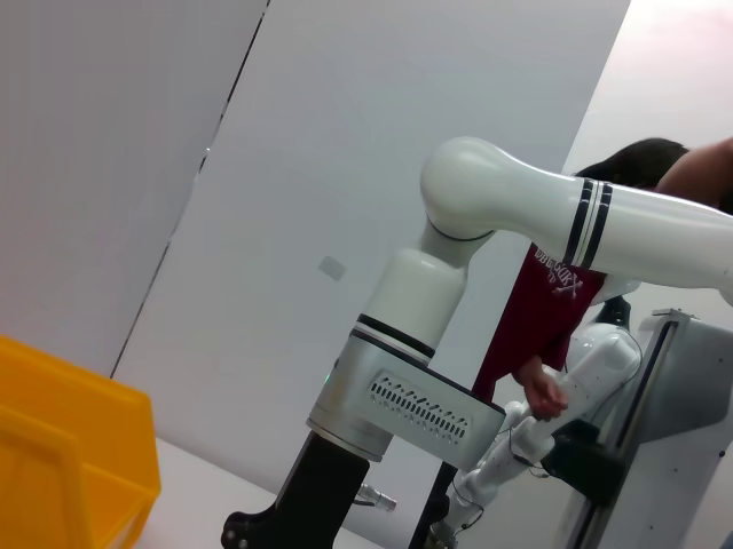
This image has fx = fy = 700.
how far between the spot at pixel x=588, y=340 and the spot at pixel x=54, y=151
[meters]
approximately 1.511 meters
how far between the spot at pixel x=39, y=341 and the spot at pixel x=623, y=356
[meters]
approximately 1.430 meters
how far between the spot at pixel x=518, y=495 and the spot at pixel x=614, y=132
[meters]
approximately 1.331 meters
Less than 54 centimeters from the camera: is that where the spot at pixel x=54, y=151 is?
no
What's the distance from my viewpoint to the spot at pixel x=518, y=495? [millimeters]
approximately 2178 millimeters
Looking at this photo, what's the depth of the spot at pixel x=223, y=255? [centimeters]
approximately 84.3 centimeters
